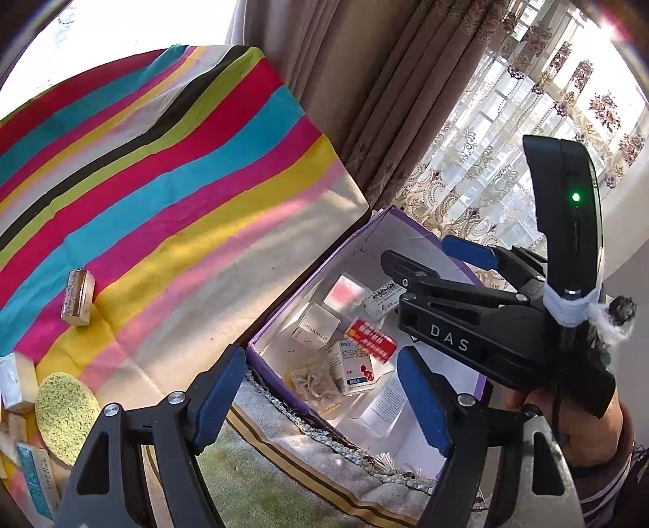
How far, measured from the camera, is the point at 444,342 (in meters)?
0.106

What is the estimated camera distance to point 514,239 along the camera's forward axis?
84.6 cm

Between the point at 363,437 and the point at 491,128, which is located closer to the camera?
the point at 363,437

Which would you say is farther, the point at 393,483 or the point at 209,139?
the point at 209,139

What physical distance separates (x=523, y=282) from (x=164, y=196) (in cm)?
36.3

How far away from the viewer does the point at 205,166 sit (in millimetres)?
294

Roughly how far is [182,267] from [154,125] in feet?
1.048

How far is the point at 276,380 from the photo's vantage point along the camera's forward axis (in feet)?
0.604

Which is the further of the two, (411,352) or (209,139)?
(209,139)

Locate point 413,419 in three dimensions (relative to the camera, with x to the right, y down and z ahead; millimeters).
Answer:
(139, 205, 312)

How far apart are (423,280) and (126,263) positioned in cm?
25.4

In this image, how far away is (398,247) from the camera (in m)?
0.402

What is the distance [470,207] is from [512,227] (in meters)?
0.219

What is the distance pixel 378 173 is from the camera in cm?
91.6

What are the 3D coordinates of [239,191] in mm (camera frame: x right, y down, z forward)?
(-100, -111, 287)

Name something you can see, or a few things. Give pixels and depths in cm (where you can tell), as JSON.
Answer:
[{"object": "striped cloth", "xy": [162, 182], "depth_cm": 25.6}, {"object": "striped cushion", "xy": [284, 479], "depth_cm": 10.6}, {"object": "purple-edged white box", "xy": [308, 280], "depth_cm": 23.9}, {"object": "small brown-topped box", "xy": [77, 296]}, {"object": "green round sponge", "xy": [65, 410]}, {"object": "red QR-code pack", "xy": [371, 333], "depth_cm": 23.2}]

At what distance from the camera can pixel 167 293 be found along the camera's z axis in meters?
0.194

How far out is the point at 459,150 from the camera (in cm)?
78.9
